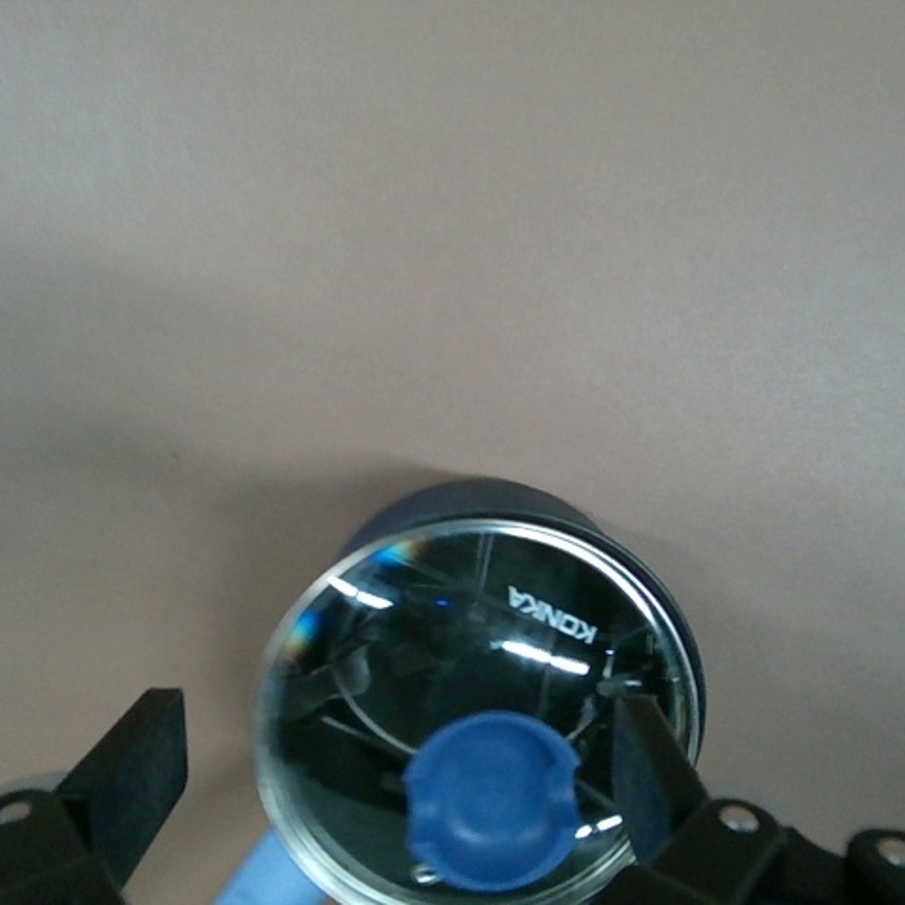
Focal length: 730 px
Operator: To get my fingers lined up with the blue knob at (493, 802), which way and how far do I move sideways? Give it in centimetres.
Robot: Around 2.5 centimetres right.
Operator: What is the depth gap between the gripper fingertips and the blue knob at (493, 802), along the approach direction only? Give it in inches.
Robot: That'd be 2.6 inches.
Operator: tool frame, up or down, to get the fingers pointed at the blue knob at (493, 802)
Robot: The gripper should go down.
